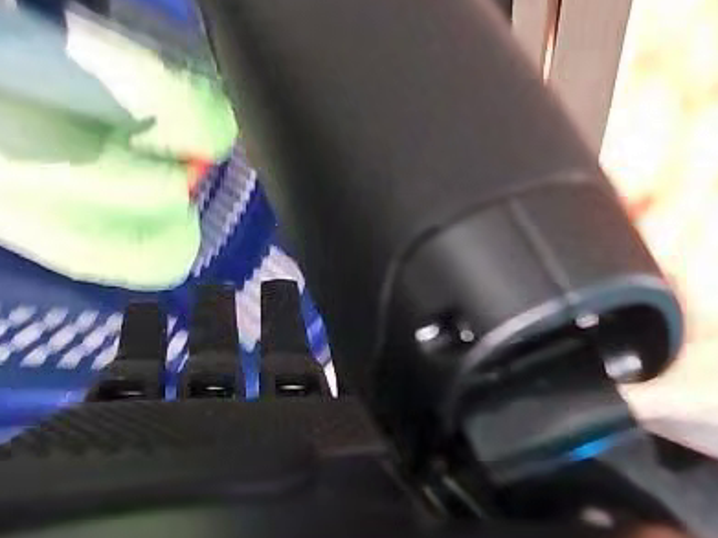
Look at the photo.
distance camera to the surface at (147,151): 47.2 cm
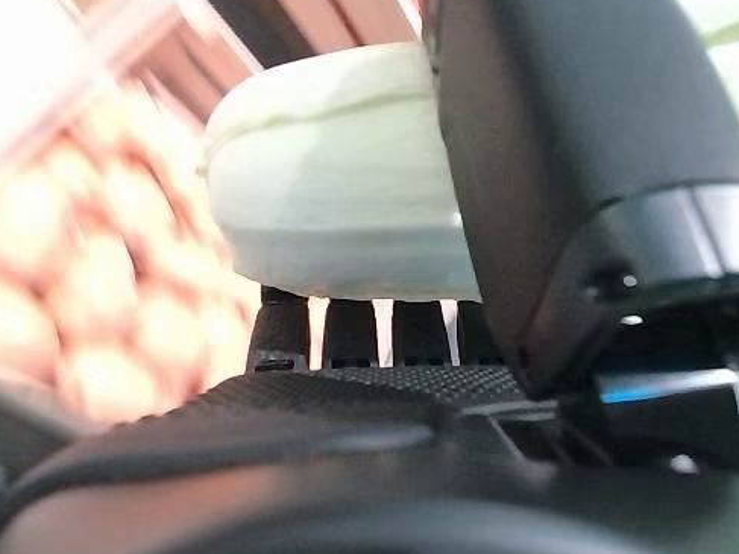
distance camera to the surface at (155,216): 47.2 cm
